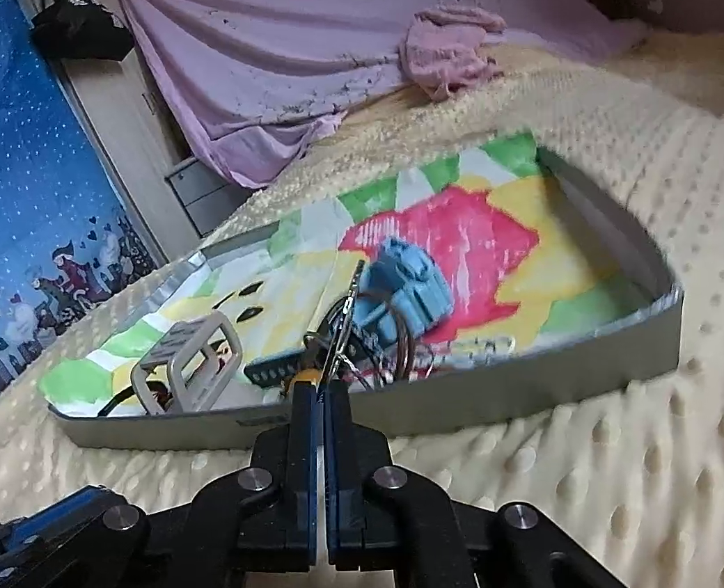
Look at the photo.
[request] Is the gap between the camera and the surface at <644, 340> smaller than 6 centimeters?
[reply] no
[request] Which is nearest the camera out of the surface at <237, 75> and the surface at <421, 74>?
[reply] the surface at <421, 74>
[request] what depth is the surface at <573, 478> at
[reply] 11.1 centimeters
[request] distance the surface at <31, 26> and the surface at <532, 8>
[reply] 174.2 centimeters
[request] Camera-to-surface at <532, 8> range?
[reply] 123.5 centimeters
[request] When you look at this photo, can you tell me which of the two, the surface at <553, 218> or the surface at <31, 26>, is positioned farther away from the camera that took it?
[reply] the surface at <31, 26>
